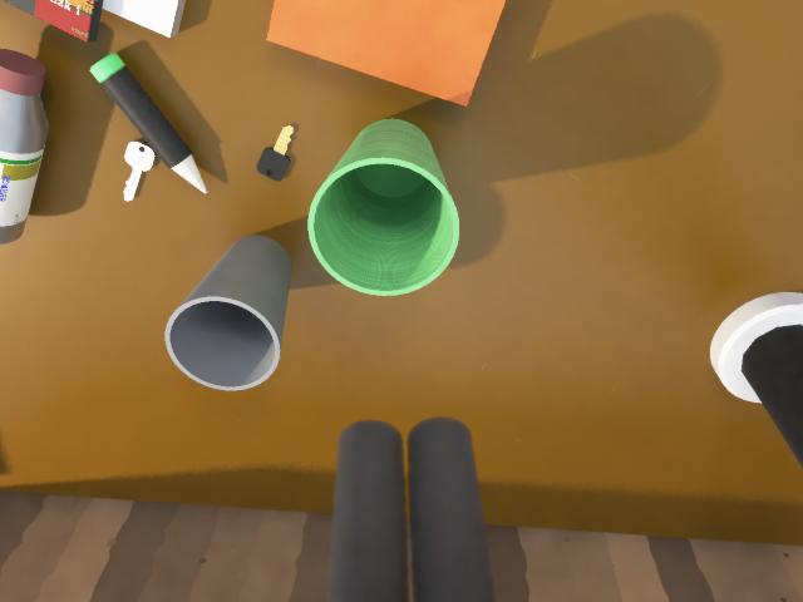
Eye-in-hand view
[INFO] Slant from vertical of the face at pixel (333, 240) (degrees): 6
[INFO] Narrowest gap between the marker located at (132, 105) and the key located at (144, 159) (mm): 6
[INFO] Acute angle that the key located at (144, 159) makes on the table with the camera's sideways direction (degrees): 63
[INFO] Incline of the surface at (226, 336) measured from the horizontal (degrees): 84
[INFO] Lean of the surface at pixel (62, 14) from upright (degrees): 79
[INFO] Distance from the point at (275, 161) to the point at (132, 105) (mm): 91
